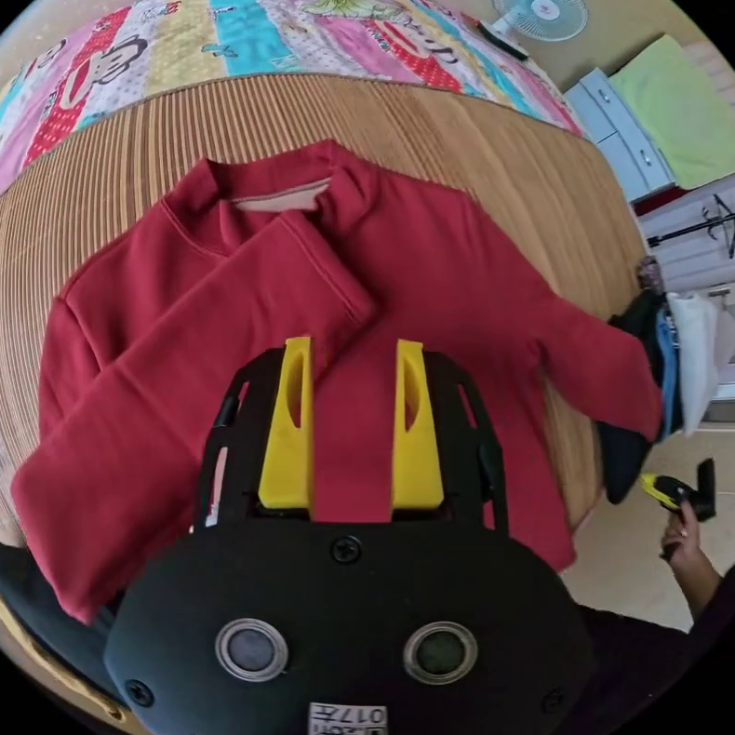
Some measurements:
How far away does the spot at pixel <534, 258> sit from the point where this was shot?
[A] 33.0 cm
[B] 70.3 cm
A

What is the Euclidean distance between the spot at pixel <428, 328> and the spot at pixel <534, 258>?
[A] 3.4 cm
[B] 24.1 cm
[C] 6.5 cm
[D] 12.6 cm
B

Could you estimate how far the spot at pixel <568, 273> is from the camera?
[A] 13.1 cm
[B] 36.6 cm
[C] 21.9 cm
[D] 7.9 cm
B

How far from the camera would you say the spot at pixel <559, 469> is?
[A] 33.7 cm
[B] 10.4 cm
[C] 18.7 cm
[D] 60.8 cm
A

